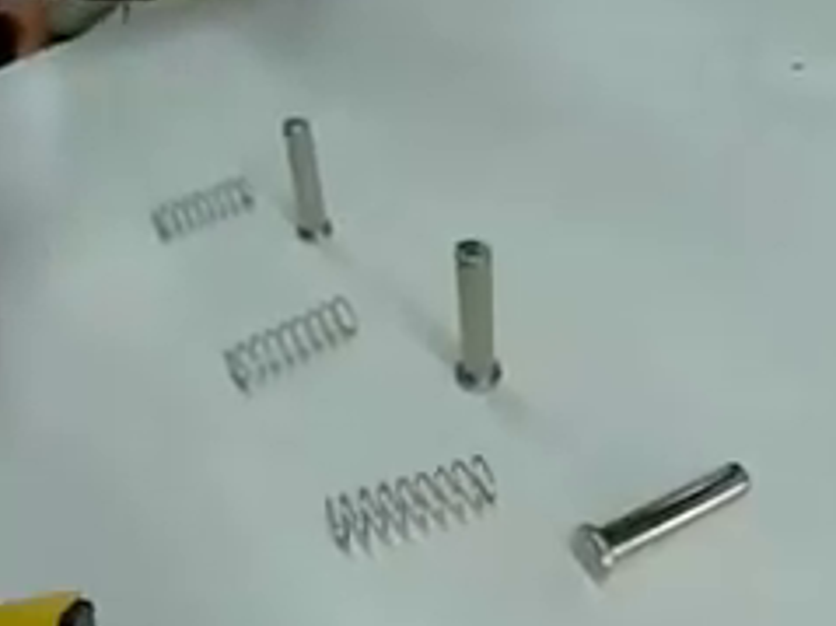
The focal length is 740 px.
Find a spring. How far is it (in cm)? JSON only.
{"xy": [393, 512], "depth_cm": 22.5}
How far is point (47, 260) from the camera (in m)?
0.340
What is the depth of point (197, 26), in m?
0.613
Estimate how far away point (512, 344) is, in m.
0.283
